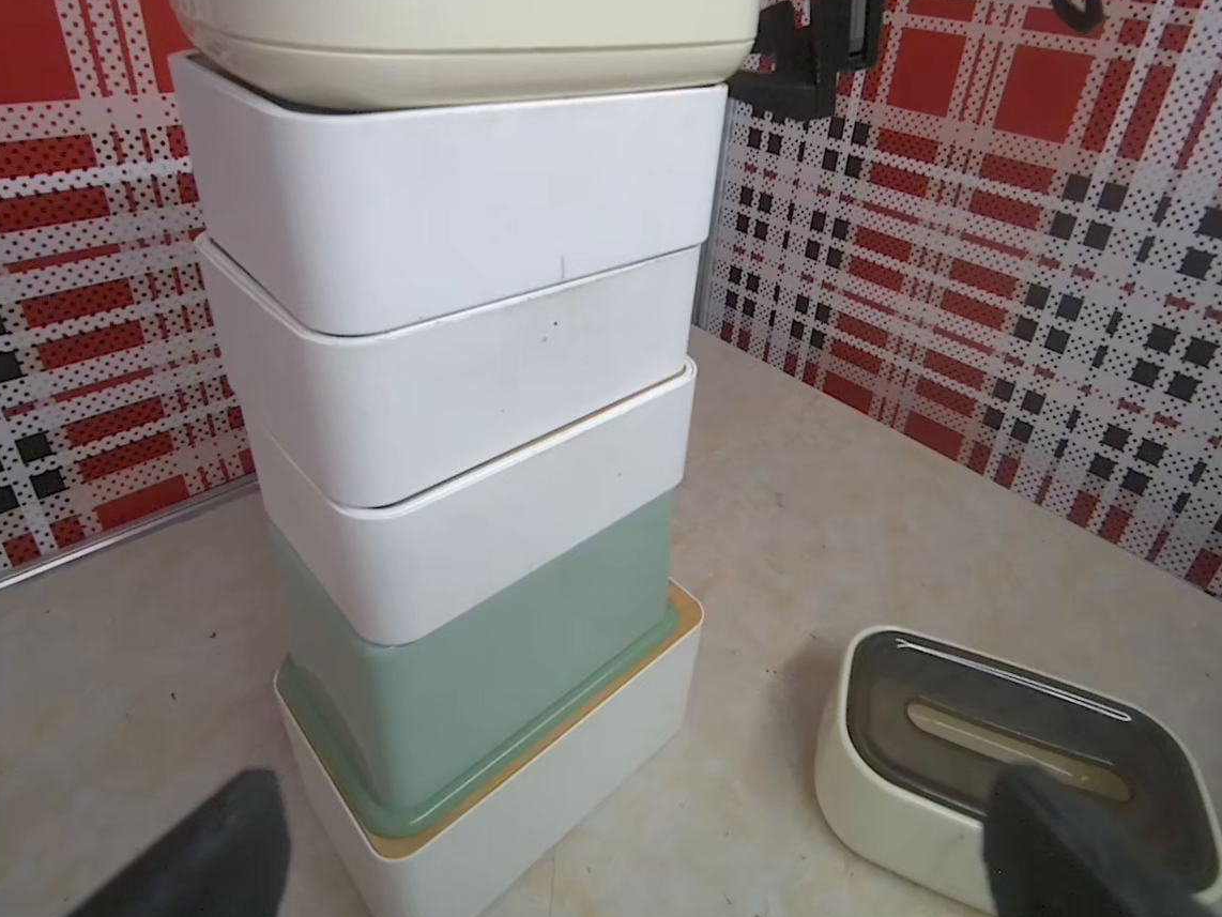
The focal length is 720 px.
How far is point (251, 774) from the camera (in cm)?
9.0
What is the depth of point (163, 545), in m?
0.57
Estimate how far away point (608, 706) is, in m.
0.38
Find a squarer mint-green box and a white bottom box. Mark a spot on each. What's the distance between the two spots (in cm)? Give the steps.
Squarer mint-green box: at (486, 708), depth: about 32.5 cm
White bottom box: at (539, 831), depth: about 38.5 cm
Difference in the image plane: about 8.7 cm
Depth difference = 38.5 - 32.5 = 6.0 cm
Total distance = sqrt(difference in the image plane^2 + depth difference^2) = sqrt(8.7^2 + 6.0^2) = 10.6 cm
